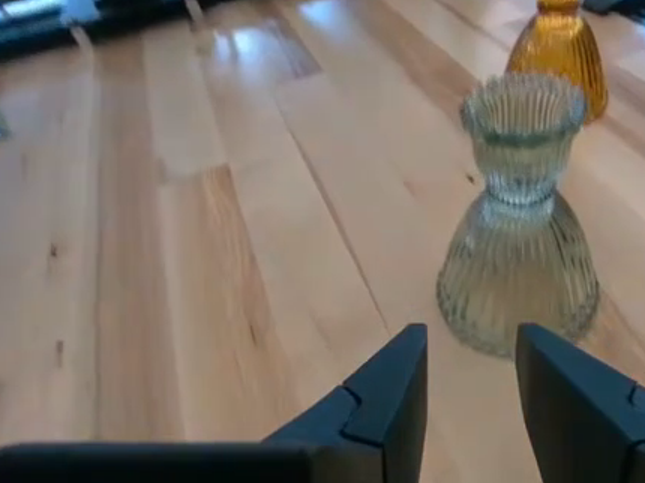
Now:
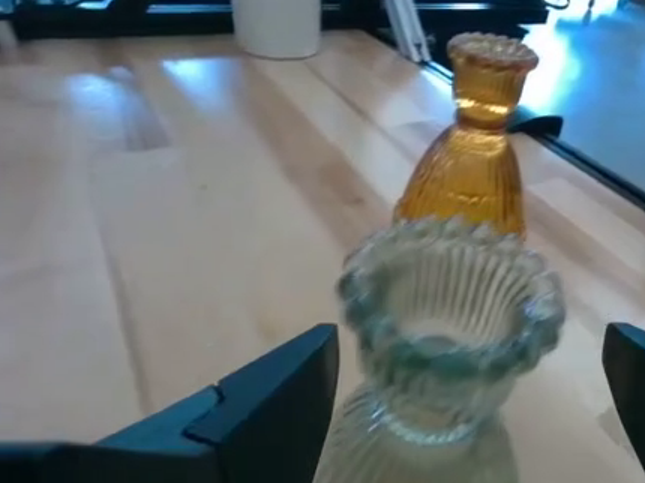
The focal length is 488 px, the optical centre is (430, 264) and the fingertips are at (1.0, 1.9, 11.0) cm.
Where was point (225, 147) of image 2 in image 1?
[363, 66]
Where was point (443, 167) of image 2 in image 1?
[532, 51]
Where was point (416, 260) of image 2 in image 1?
[498, 100]
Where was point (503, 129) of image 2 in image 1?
[579, 9]
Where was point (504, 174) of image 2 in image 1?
[584, 48]
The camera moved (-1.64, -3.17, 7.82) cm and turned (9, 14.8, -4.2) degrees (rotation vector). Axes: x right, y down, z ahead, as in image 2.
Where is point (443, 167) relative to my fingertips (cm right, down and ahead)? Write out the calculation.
Same point in image 1: (532, 51)
Lens distortion: small
Corrected for the turn = (532, 51) rotated by (-9, -14.8, 4.2) degrees = (414, 144)
Shift in x = 414 − 443 = -29 px
Pixels from centre = 414 − 430 = -16 px
Depth = (focal length × move right − pixels from centre × move ahead) ÷ shift = (488 × (-1.64) − (-16) × 7.82) ÷ (-29) = (-800.32 − (-125.12)) ÷ (-29) = -675.2 ÷ (-29) = 23.3 cm
Right of the camera = (x − centre x) × depth ÷ focal length = (443 − 430) × 23.3 ÷ 488 = 0.6 cm
Down from the camera = (y − centre y) × depth ÷ focal length = (167 − 264) × 23.3 ÷ 488 = -4.6 cm
Offset = (right, down, depth) − fingertips = (0.6, -4.6, 23.3) − (1.0, 1.9, 11.0) = (-0.4, -6.5, 12.3) cm
Between the fingers? no
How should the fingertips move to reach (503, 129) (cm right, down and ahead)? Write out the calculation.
Same point in image 1: (579, 9)
Lens distortion: small
Corrected for the turn = (579, 9) rotated by (-9, -14.8, 4.2) degrees = (457, 115)
Shift in x = 457 − 503 = -46 px
Pixels from centre = 457 − 430 = 27 px
Depth = (focal length × move right − pixels from centre × move ahead) ÷ shift = (488 × (-1.64) − 27 × 7.82) ÷ (-46) = (-800.32 − 211.14) ÷ (-46) = -1011.46 ÷ (-46) = 22.0 cm
Right of the camera = (x − centre x) × depth ÷ focal length = (503 − 430) × 22.0 ÷ 488 = 3.3 cm
Down from the camera = (y − centre y) × depth ÷ focal length = (129 − 264) × 22.0 ÷ 488 = -6.1 cm
Offset = (right, down, depth) − fingertips = (3.3, -6.1, 22.0) − (1.0, 1.9, 11.0) = (2.3, -8.0, 11.0) cm
Between the fingers? no
